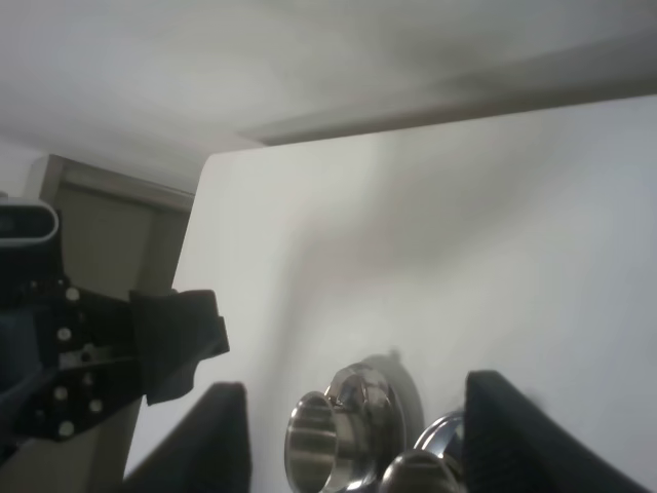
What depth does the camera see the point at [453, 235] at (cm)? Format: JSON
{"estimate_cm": 38}

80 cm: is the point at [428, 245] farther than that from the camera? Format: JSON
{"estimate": false}

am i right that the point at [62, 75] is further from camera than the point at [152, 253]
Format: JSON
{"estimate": false}

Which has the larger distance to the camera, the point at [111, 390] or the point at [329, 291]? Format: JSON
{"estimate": "point at [329, 291]"}

